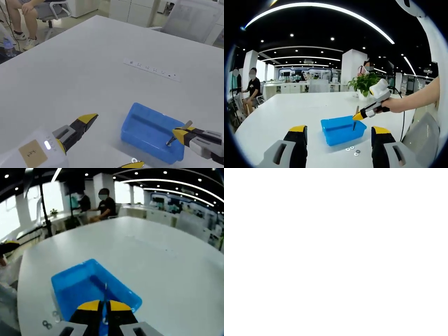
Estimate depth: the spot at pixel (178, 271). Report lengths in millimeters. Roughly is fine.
256
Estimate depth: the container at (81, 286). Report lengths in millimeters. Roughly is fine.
221
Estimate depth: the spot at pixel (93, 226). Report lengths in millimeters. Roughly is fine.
754
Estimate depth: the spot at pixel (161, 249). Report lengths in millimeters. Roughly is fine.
382
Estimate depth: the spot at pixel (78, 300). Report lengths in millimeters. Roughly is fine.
183
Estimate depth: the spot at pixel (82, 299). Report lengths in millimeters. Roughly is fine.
185
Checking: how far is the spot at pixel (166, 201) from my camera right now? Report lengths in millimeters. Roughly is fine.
3959
